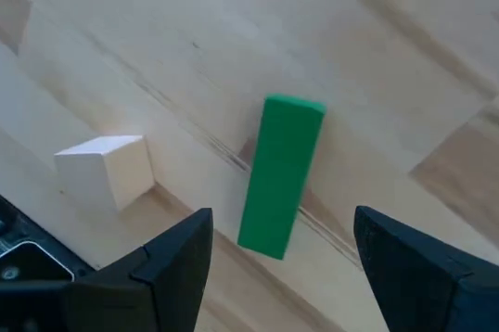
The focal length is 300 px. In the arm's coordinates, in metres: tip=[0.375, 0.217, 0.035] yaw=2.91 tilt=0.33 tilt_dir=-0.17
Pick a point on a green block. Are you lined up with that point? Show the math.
Green block: pixel (292, 115)
Going straight down, the gripper lands at: (300, 189)
Offset right in the image ≈ -0.005 m
Offset up in the image ≈ 0.032 m
Image right, in the arm's axes = (cos(yaw), sin(yaw)) = (cos(2.91), sin(2.91)) = (-0.973, 0.230)
Image up, in the arm's axes = (-sin(yaw), cos(yaw)) = (-0.230, -0.973)
Move = offset right × image right + offset up × image up = -0.005 × (-0.973, 0.230) + 0.032 × (-0.230, -0.973) = (-0.002, -0.032) m
Goal = tip + move = (0.375, 0.217) + (-0.002, -0.032) = (0.373, 0.185) m
Length of the move = √((-0.002)² + (-0.032)²) = 0.032 m
Lined up (within 0.02 m)? 0.032 ≥ 0.02, so no
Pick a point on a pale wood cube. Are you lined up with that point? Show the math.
Pale wood cube: pixel (105, 166)
Going straight down, the gripper lands at: (300, 189)
Offset right in the image ≈ -0.089 m
Offset up in the image ≈ 0.006 m
Image right, in the arm's axes = (cos(yaw), sin(yaw)) = (cos(2.91), sin(2.91)) = (-0.973, 0.230)
Image up, in the arm's axes = (-sin(yaw), cos(yaw)) = (-0.230, -0.973)
Move = offset right × image right + offset up × image up = -0.089 × (-0.973, 0.230) + 0.006 × (-0.230, -0.973) = (0.085, -0.026) m
Goal = tip + move = (0.375, 0.217) + (0.085, -0.026) = (0.460, 0.191) m
Length of the move = √(0.085² + (-0.026)²) = 0.089 m
Lined up (within 0.02 m)? 0.089 ≥ 0.02, so no
